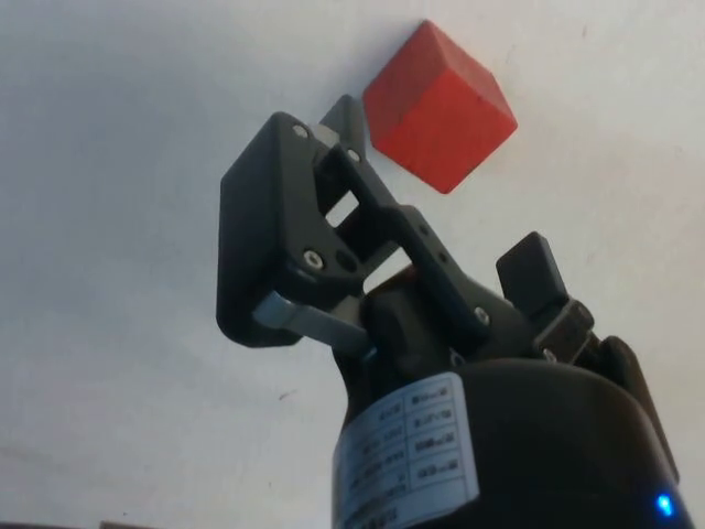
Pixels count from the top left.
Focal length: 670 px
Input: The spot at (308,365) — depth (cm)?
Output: 48.4 centimeters
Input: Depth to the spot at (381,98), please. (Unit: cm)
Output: 32.4 centimeters
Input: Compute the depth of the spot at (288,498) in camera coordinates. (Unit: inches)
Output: 23.8 inches
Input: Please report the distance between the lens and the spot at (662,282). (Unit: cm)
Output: 46.5 centimeters
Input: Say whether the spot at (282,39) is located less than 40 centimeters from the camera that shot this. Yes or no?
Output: Yes
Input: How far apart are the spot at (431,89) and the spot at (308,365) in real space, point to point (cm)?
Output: 25.3 centimeters
